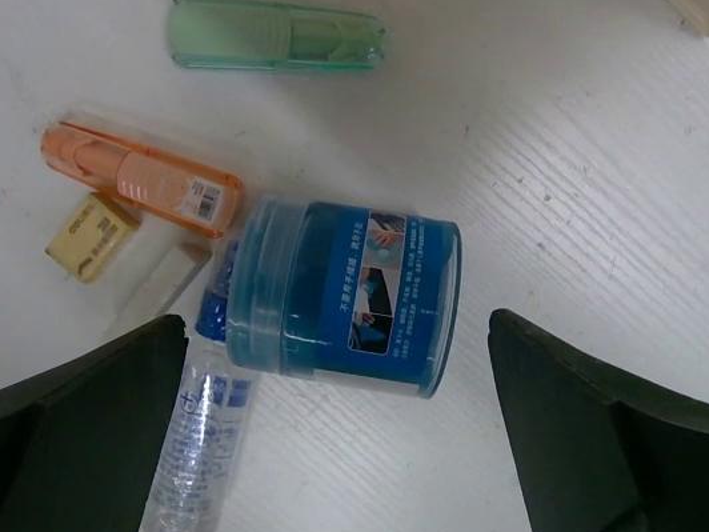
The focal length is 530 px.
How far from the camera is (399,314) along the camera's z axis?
16.3 centimetres

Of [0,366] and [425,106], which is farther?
[0,366]

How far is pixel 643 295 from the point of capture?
22.1 centimetres

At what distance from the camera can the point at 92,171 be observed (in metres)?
0.211

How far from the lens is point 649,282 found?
0.723ft

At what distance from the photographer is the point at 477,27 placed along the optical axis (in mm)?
206

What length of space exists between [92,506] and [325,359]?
0.083 m

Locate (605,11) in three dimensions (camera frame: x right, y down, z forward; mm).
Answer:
(99, -100, 203)

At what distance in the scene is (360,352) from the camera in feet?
0.544

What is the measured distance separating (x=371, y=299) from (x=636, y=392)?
87 millimetres

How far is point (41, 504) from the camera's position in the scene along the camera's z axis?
82 millimetres

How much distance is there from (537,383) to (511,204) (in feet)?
0.395

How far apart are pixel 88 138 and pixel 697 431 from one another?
22.0cm

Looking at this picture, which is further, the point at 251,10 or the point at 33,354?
the point at 33,354

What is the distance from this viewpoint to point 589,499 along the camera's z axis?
0.286ft

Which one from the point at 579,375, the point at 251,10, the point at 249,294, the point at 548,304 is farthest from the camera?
the point at 548,304

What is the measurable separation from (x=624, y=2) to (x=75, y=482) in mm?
237

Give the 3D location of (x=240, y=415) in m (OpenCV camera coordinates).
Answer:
(-0.049, 0.064, 0.228)

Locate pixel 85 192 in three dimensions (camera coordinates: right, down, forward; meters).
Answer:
(-0.115, -0.031, 0.223)

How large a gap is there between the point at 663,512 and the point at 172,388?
4.50 inches

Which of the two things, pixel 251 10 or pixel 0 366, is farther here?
pixel 0 366

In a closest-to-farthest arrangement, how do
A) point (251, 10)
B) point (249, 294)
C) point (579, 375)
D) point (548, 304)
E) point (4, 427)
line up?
point (4, 427)
point (579, 375)
point (249, 294)
point (251, 10)
point (548, 304)

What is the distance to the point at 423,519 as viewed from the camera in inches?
9.53
